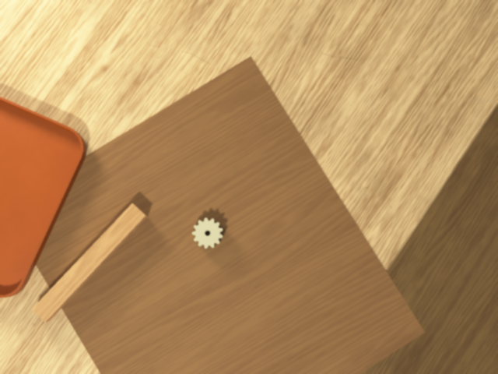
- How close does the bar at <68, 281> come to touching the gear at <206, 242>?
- 5 centimeters
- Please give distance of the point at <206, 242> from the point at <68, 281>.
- 14 centimeters
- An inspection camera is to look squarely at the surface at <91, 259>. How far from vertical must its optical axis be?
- 0 deg
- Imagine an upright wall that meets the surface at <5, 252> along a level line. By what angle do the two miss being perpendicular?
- 0 deg
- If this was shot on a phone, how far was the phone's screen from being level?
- 5 deg
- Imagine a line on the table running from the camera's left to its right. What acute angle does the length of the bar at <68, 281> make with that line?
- 47 deg
